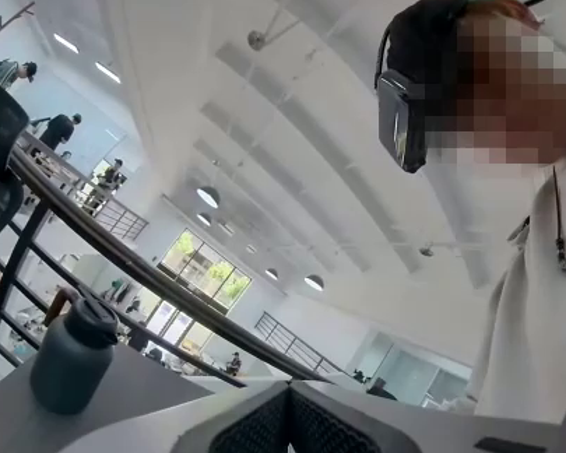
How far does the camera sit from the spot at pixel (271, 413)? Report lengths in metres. 0.069 metres
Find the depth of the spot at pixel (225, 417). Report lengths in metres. 0.055 metres
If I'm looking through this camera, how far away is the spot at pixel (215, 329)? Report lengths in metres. 0.746 metres
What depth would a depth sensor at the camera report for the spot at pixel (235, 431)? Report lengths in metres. 0.051 metres
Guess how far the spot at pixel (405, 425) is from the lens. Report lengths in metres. 0.046 metres
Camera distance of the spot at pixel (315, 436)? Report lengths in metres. 0.061 metres
